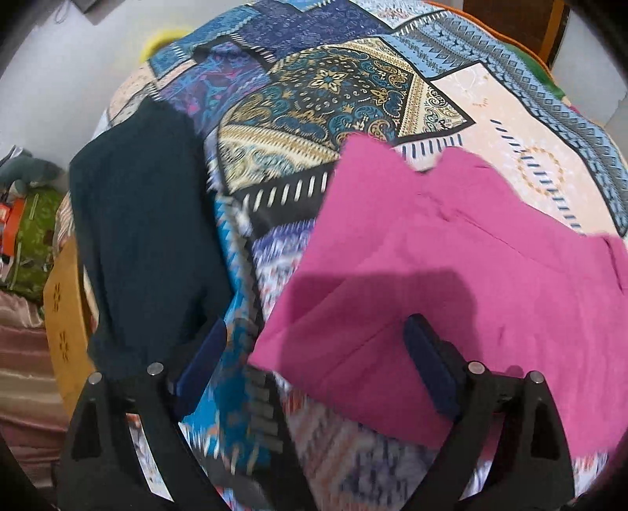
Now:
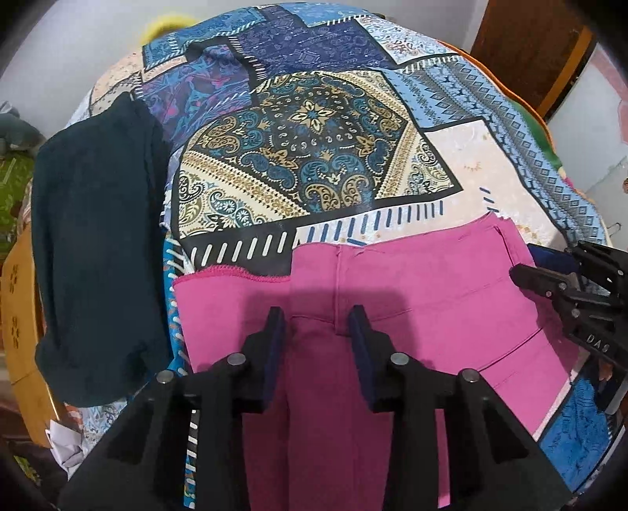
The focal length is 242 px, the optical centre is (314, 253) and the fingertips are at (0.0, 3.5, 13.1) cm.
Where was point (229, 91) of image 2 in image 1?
[246, 78]
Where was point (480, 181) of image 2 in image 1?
[490, 114]
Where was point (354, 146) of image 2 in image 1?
[370, 97]
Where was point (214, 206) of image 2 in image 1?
[258, 162]
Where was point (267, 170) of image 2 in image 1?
[299, 127]
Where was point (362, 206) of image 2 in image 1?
[388, 144]
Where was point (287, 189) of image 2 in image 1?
[320, 139]
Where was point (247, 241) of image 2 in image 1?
[293, 184]
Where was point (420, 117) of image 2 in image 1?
[424, 69]
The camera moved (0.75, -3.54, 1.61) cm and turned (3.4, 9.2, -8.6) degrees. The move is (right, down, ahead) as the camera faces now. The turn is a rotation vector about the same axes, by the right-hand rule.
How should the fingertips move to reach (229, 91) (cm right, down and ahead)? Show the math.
Match in image 1: (246, 78)
Lens distortion: too large to triangulate
Depth ≈ 22.5 cm
Right of the camera ≈ -10.0 cm
Down from the camera ≈ -18.9 cm
From the fingertips = (right, down, depth) - fingertips = (-10.0, -18.9, 22.5) - (0.0, 3.5, 13.1) = (-10.0, -22.4, 9.4) cm
Between the fingers? no
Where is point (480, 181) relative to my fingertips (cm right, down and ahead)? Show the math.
Match in image 1: (490, 114)
Lens distortion: too large to triangulate
Depth ≈ 19.1 cm
Right of the camera ≈ 16.4 cm
Down from the camera ≈ -7.1 cm
From the fingertips = (right, down, depth) - fingertips = (16.4, -7.1, 19.1) - (0.0, 3.5, 13.1) = (16.4, -10.6, 6.0) cm
Between the fingers? no
